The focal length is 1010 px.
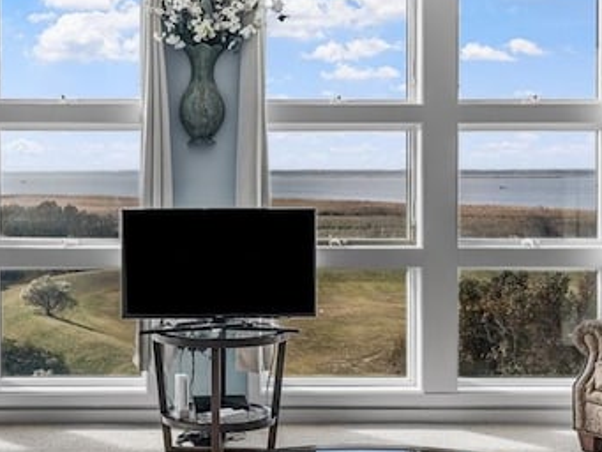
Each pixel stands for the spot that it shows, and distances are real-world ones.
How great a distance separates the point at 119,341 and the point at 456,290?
6.02 ft

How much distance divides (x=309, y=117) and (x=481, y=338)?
152cm

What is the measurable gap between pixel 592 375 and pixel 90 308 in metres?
2.56

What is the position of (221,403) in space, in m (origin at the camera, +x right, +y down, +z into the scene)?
(-0.38, 0.84, 4.79)

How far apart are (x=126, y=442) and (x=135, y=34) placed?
7.03 feet

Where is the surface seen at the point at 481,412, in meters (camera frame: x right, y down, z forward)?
(0.95, 0.98, 5.47)

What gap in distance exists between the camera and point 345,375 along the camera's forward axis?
5.56 metres

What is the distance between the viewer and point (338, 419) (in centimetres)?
540

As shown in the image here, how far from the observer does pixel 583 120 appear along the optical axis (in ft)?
18.1

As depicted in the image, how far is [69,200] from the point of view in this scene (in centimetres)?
538

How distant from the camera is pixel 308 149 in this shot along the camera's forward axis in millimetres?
5475

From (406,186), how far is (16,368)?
2.34 meters

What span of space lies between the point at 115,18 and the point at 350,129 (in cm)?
141

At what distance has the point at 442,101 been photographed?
5427mm

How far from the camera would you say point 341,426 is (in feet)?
17.6

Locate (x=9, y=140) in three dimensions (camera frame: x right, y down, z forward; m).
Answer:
(-1.58, -0.46, 5.35)

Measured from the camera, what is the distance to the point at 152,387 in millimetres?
5357

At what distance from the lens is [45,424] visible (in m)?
5.26
